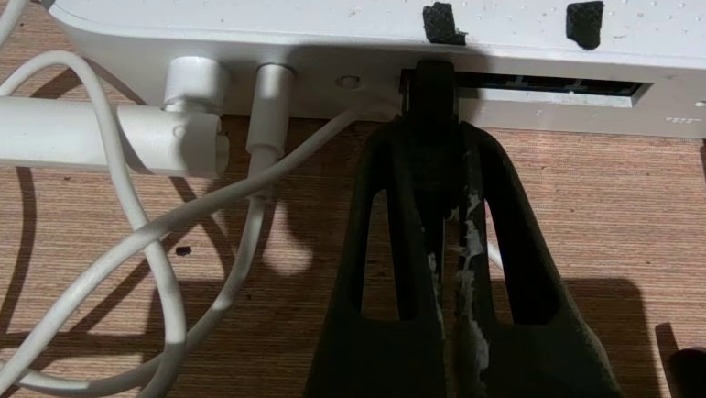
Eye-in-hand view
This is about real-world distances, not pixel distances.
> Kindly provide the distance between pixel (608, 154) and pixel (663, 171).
~1.5 cm
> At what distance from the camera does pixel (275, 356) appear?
~13.4 cm
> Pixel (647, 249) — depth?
~14.2 cm
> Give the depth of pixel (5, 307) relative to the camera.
~13.7 cm
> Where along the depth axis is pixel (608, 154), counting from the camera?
~15.1 cm
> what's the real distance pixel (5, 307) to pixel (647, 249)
~14.9 cm
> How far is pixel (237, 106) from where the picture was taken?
~14.7 cm
